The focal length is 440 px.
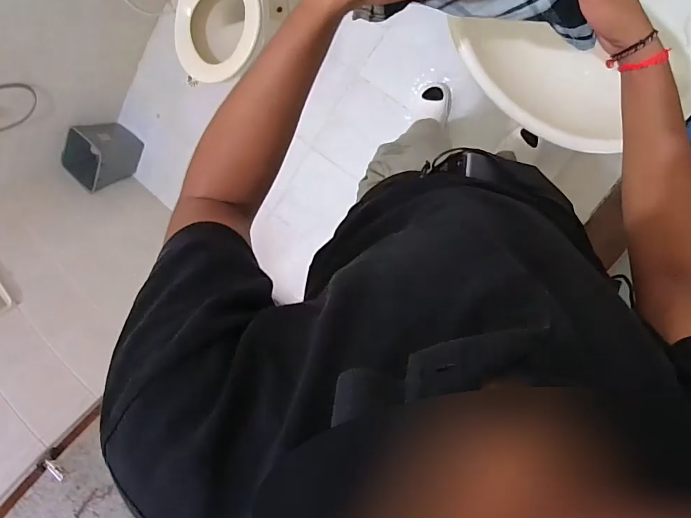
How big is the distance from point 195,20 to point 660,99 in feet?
4.884

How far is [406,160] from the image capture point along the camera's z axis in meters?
0.650

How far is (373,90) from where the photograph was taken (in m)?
1.501

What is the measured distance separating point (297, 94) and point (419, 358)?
29.0 centimetres

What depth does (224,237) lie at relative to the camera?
36.4cm

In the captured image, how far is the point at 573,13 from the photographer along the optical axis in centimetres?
33.2

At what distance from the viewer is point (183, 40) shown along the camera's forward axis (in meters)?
1.330

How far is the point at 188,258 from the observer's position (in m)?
0.319

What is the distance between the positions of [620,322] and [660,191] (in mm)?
164

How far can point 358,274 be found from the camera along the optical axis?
302 millimetres

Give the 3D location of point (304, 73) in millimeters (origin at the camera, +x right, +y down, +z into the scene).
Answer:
(-44, -170, 377)

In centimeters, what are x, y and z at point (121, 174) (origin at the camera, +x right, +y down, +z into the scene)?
(-112.5, -38.3, 190.4)

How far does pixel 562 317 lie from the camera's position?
232 mm

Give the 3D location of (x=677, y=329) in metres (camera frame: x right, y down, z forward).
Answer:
(0.272, 0.065, 0.282)

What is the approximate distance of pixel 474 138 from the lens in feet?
4.770
